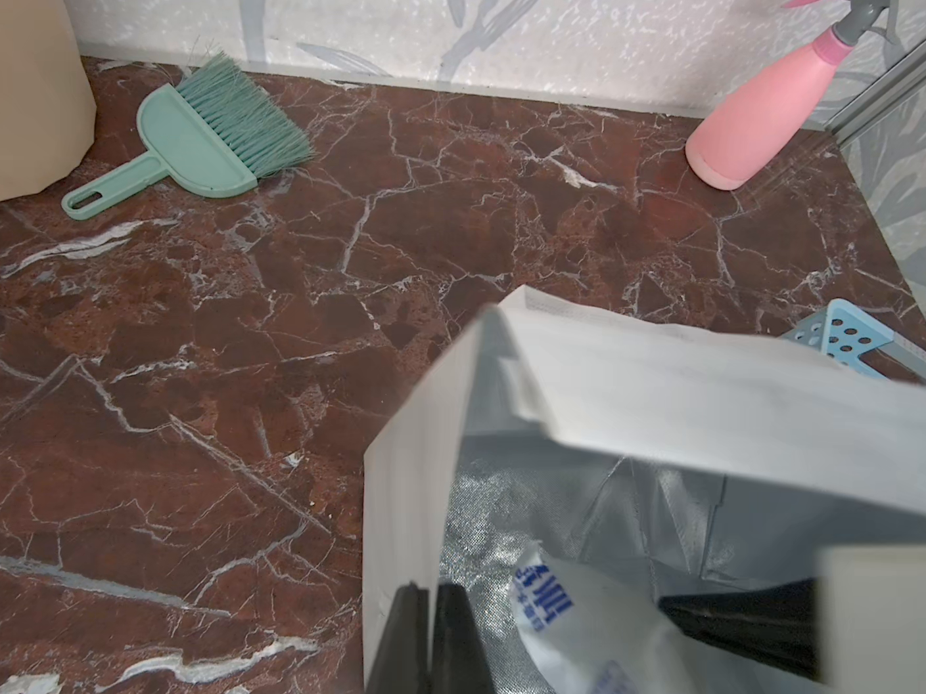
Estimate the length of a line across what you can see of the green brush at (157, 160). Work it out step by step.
Actual size ≈ 19.2 cm
Edge pixels: (64, 209), (272, 102)
Apparent size = √((272 − 64)² + (209 − 102)²) = 234 px
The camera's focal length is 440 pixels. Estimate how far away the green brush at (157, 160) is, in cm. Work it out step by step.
Distance from the camera = focal length × actual size ÷ apparent size = 440 × 19.2 ÷ 234 = 36.1 cm
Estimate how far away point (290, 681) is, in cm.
28.1
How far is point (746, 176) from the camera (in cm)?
51.5
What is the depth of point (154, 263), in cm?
35.1
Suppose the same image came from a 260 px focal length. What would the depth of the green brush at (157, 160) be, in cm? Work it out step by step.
Distance from the camera = focal length × actual size ÷ apparent size = 260 × 19.2 ÷ 234 = 21.3 cm
